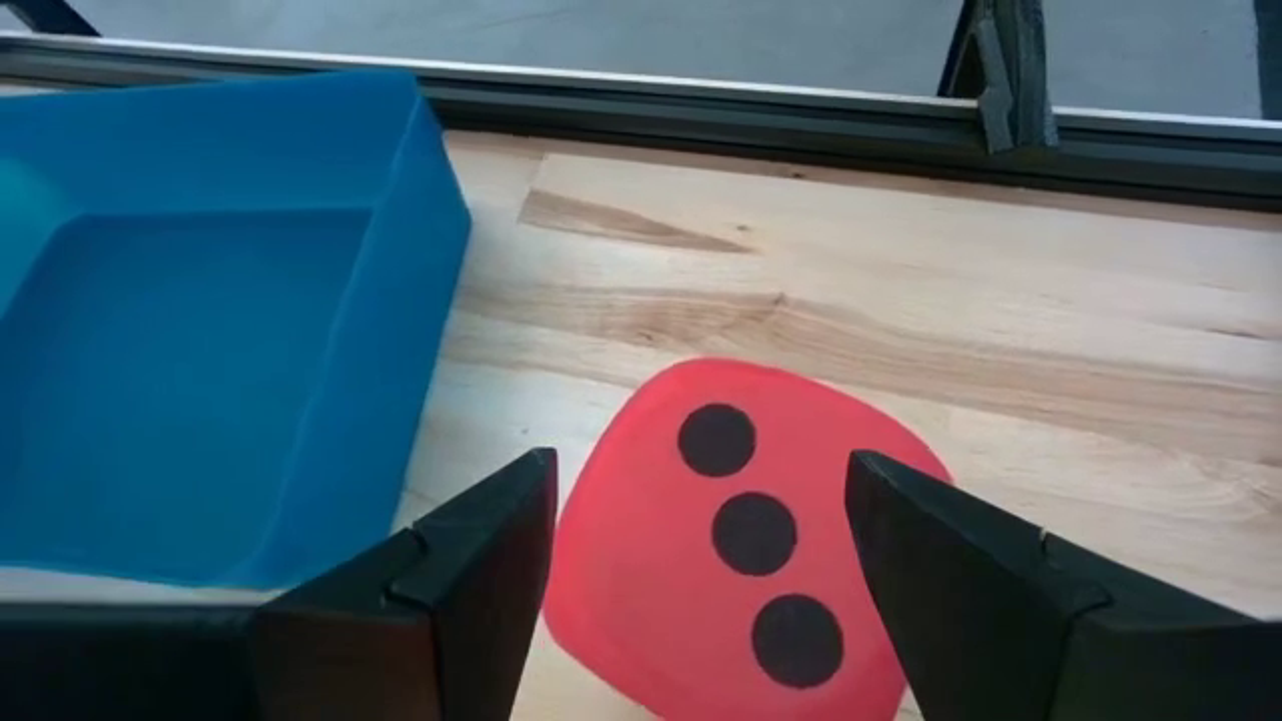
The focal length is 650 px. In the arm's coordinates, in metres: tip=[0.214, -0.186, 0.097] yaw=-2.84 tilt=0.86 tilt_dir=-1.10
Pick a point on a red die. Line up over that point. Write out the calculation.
Red die: at (710, 607)
Where the gripper would land: (720, 521)
Gap right in the picture ≈ -0.003 m
Gap up in the picture ≈ -0.018 m
Picture right, in the arm's axes = (cos(yaw), sin(yaw)) = (cos(-2.84), sin(-2.84)) = (-0.955, -0.297)
Picture up, in the arm's axes = (-sin(yaw), cos(yaw)) = (0.297, -0.955)
Move = gap right × picture right + gap up × picture up = -0.003 × (-0.955, -0.297) + (-0.018) × (0.297, -0.955) = (-0.002, 0.018) m
Target = tip + move = (0.214, -0.186) + (-0.002, 0.018) = (0.212, -0.168) m
Length of the move = √((-0.002)² + 0.018²) = 0.018 m
Lined up already (within 0.02 m)? 0.018 < 0.02, so yes
